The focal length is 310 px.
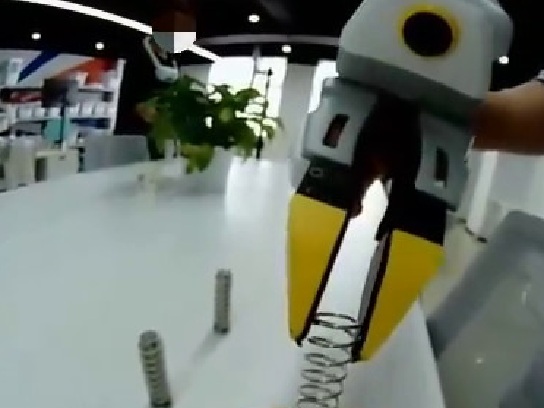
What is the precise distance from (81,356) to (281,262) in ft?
0.946

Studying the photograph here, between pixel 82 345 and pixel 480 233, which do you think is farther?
pixel 480 233

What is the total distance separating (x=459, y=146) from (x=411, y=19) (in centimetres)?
6.7

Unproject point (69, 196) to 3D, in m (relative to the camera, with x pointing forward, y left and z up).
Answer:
(0.717, 0.552, 0.049)

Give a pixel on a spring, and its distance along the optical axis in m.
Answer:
(157,369), 0.156 m

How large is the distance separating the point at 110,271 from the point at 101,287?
42 millimetres

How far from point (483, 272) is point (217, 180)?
70.2 cm

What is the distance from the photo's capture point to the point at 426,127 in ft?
0.457

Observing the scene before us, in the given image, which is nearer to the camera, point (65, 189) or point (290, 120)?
point (65, 189)

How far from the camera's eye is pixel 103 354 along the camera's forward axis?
20.2 centimetres

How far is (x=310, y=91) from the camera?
485.3 cm

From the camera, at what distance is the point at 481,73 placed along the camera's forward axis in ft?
0.375

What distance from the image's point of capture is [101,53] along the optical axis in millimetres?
4257

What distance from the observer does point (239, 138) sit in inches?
33.20

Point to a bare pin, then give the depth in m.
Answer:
(223, 300), 0.251 m

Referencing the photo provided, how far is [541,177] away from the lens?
3.050 m

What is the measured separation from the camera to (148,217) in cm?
58.0

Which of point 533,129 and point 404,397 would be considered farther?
point 533,129

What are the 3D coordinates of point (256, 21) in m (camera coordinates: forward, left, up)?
(4.192, 0.331, 2.839)
